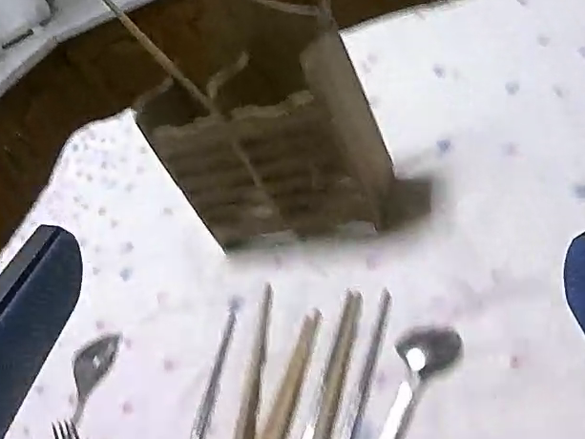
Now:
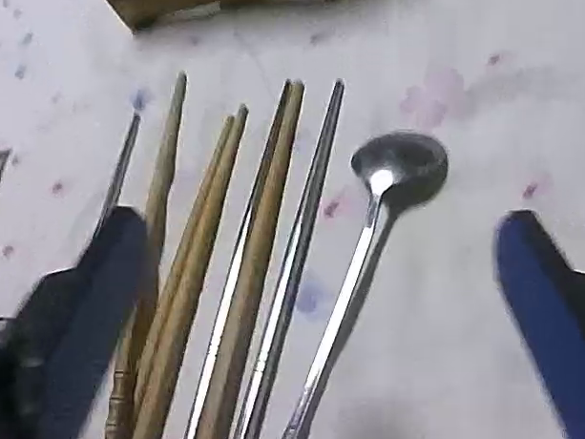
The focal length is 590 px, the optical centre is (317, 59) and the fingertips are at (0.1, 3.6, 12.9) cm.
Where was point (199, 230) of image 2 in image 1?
[286, 395]
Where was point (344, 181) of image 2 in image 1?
[389, 359]
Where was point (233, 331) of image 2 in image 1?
out of view
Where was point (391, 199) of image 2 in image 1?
[423, 371]
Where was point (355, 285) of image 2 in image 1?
[398, 426]
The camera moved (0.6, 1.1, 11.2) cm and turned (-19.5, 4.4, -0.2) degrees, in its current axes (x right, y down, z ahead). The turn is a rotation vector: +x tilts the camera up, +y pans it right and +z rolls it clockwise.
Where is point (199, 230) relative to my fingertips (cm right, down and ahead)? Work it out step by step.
Same point in image 1: (286, 395)
Lens distortion: too large to triangulate
Estimated depth ≈ 23.3 cm
Right of the camera ≈ -4.9 cm
Down from the camera ≈ 7.1 cm
From the fingertips = (right, down, depth) - fingertips = (-4.9, 7.1, 23.3) - (0.1, 3.6, 12.9) = (-5.0, 3.5, 10.4) cm
Would the fingertips close on that exact spot? no
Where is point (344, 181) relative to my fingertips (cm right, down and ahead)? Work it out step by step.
Same point in image 1: (389, 359)
Lens distortion: too large to triangulate
Estimated depth ≈ 22.8 cm
Right of the camera = (x - centre x) * depth / focal length = (344 - 317) * 22.8 / 590 = 1.0 cm
Down from the camera = (y - centre y) * depth / focal length = (181 - 59) * 22.8 / 590 = 4.7 cm
From the fingertips = (right, down, depth) - fingertips = (1.0, 4.7, 22.8) - (0.1, 3.6, 12.9) = (0.9, 1.1, 9.9) cm
Would the fingertips close on that exact spot? no
